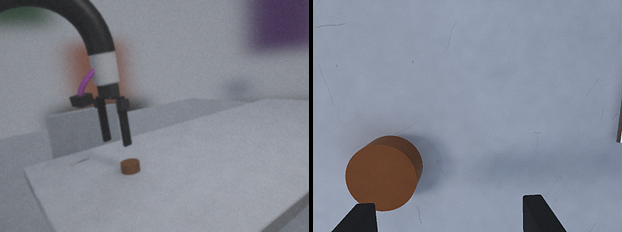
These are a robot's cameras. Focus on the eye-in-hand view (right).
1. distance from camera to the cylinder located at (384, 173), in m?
It's roughly 0.15 m from the lens.
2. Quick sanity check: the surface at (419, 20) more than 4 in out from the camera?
yes
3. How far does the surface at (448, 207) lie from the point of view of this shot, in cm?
The depth is 18 cm.
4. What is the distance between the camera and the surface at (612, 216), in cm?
19 cm.
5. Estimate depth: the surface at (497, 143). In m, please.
That's 0.18 m.
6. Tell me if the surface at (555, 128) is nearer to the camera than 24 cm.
yes
